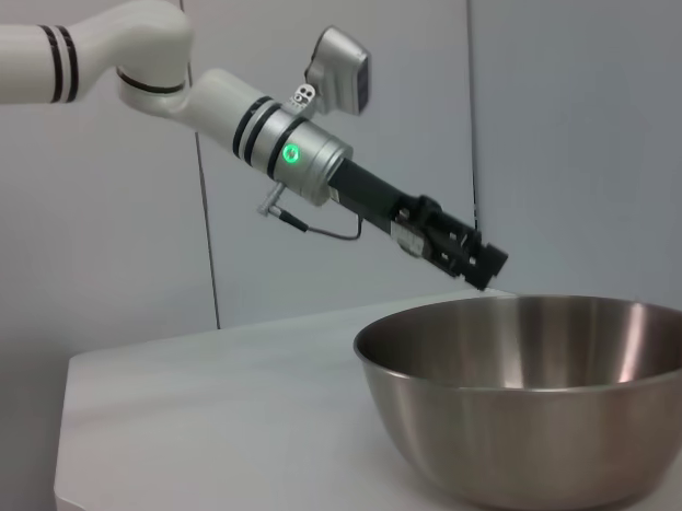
Is the spot at (465, 460) at less than 73 centimetres from the camera? Return a boolean. Answer: True
Straight-line distance, the spot at (465, 460) to the spot at (455, 96)? Tell me briefly. Answer: About 71.2 centimetres.
whats closer to the camera the spot at (562, 332) or the spot at (316, 264)
Tell me briefly. Answer: Going with the spot at (562, 332).
